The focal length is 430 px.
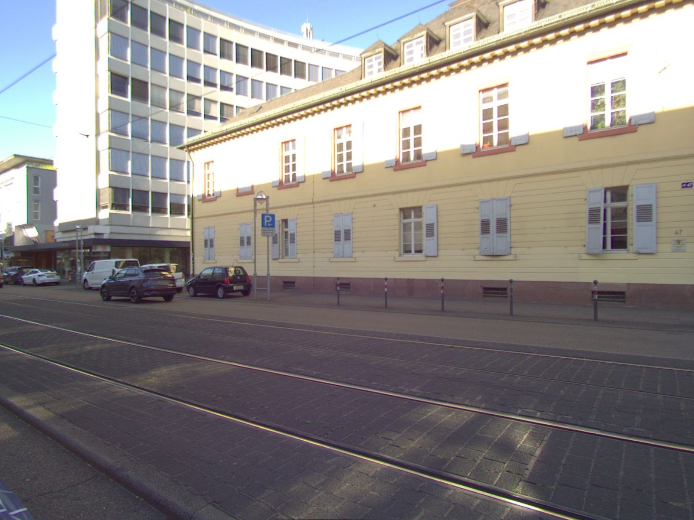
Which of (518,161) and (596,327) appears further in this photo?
(518,161)

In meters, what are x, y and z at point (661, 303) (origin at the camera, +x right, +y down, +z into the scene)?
(9.15, 1.23, 13.10)

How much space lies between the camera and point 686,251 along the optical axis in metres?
12.8

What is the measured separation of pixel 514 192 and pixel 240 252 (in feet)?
50.1

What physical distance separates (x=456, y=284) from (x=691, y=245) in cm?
702

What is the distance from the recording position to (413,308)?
46.8 feet

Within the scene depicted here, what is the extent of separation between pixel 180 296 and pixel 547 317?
13471mm

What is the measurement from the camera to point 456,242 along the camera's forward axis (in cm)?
1690

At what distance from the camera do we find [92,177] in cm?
3675

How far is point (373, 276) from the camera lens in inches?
755

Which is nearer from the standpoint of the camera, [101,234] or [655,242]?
[655,242]

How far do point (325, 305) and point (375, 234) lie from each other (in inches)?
183

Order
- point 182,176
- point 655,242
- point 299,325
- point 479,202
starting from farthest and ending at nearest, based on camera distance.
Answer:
point 182,176 > point 479,202 > point 655,242 > point 299,325

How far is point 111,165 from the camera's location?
117ft

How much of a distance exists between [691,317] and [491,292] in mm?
6276

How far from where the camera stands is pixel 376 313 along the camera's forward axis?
13.3 m

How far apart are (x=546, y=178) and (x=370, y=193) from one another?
7.10 m

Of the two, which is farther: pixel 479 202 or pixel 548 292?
pixel 479 202

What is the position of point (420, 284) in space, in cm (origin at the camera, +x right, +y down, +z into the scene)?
(298, 97, 1775)

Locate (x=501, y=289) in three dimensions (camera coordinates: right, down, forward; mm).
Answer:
(5666, 1071, 16264)

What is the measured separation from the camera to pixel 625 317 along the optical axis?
11.4 metres

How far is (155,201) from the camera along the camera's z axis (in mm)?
38866

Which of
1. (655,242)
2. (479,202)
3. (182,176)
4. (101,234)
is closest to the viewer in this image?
(655,242)
